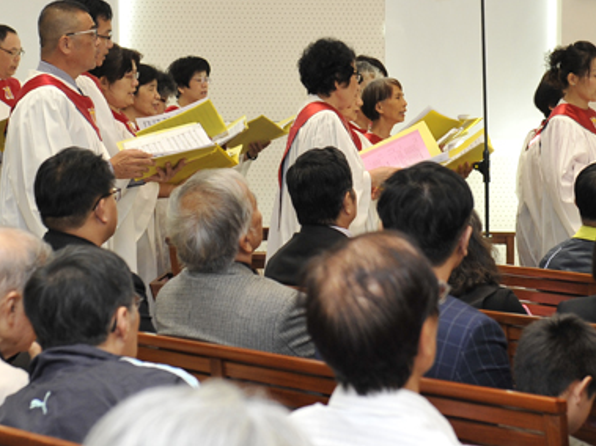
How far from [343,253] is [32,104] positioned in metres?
3.09

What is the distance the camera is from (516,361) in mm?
2601

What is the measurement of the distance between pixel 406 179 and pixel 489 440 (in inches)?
33.1

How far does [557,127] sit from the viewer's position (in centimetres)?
595

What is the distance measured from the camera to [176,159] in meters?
4.47

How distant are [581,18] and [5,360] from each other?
5284 millimetres

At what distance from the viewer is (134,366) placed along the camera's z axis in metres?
2.17

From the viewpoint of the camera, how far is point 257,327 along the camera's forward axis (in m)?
3.01

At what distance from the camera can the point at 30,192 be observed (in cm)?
481

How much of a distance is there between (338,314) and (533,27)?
5.98m

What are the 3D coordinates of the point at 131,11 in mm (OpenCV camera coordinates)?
(-1013, -1286, 7667)

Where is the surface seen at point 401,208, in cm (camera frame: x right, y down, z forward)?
(24, -4, 288)

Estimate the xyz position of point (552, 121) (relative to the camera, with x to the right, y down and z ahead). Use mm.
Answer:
(1208, -481, 5994)

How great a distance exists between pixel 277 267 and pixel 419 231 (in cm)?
76

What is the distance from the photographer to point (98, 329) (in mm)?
2278

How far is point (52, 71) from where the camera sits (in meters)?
4.87

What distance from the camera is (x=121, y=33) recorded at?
7.71 metres

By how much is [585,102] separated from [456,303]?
360 cm
